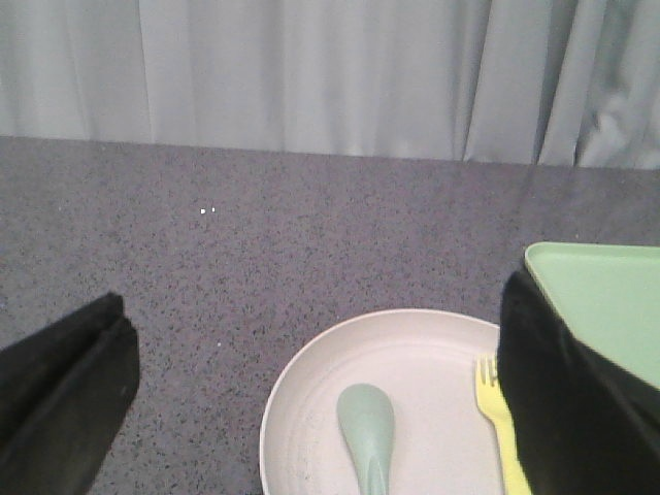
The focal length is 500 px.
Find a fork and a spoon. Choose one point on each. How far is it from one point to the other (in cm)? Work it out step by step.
Fork: pixel (491, 402), depth: about 34.7 cm
Spoon: pixel (365, 411), depth: about 32.5 cm
Gap across the image: about 8.7 cm
Depth gap = 34.7 - 32.5 = 2.2 cm
Total distance = sqrt(gap across the image^2 + depth gap^2) = sqrt(8.7^2 + 2.2^2) = 9.0 cm
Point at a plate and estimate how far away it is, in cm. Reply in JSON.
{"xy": [416, 353], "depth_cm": 38.4}
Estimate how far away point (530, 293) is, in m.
0.091
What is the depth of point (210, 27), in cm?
63.7
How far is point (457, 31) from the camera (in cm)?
64.8
